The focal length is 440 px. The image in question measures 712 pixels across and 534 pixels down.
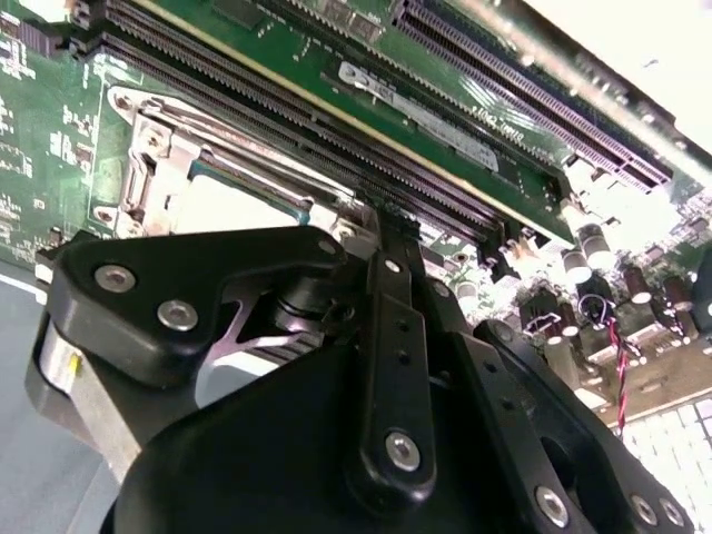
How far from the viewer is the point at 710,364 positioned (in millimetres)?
151

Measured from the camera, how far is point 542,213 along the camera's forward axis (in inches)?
4.58

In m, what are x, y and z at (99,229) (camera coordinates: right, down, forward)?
(-0.105, -0.014, 0.180)

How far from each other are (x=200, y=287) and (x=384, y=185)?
79 mm

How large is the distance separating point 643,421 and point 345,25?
17.3 cm

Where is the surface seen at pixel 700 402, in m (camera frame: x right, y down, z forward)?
(0.120, 0.048, 0.151)

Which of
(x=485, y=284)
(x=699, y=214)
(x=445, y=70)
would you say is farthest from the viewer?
(x=485, y=284)

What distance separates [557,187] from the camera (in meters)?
0.128

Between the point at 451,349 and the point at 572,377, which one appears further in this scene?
the point at 572,377

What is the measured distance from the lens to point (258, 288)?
0.097 m

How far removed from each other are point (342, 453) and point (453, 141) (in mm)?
79

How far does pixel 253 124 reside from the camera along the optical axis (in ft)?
0.435

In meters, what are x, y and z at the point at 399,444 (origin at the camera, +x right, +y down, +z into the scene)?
(0.007, 0.026, 0.064)

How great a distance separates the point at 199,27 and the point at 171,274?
49mm

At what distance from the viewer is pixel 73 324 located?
0.069 m

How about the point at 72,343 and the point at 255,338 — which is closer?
the point at 72,343

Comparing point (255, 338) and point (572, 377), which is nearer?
point (255, 338)

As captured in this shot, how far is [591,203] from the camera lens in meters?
0.142

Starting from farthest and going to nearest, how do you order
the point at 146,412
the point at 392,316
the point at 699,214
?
the point at 699,214, the point at 392,316, the point at 146,412

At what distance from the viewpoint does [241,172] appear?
0.145m

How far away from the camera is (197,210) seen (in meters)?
0.156

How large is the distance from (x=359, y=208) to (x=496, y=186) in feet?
0.178

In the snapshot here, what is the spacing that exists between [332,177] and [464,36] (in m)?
0.060
